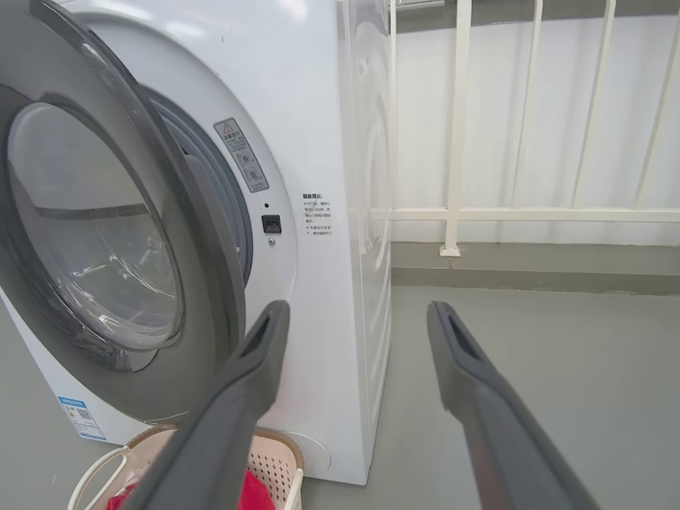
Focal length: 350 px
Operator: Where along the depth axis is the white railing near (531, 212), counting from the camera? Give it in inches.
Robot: Roughly 42.6 inches from the viewpoint.
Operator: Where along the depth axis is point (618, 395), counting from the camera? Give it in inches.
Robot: Roughly 26.5 inches from the viewpoint.
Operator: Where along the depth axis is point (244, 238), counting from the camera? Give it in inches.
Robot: Roughly 16.5 inches from the viewpoint.
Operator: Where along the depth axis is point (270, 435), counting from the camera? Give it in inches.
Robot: Roughly 20.0 inches from the viewpoint.
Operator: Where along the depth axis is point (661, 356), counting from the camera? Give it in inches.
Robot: Roughly 29.8 inches from the viewpoint.
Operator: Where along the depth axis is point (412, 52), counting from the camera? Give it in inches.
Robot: Roughly 40.1 inches from the viewpoint.
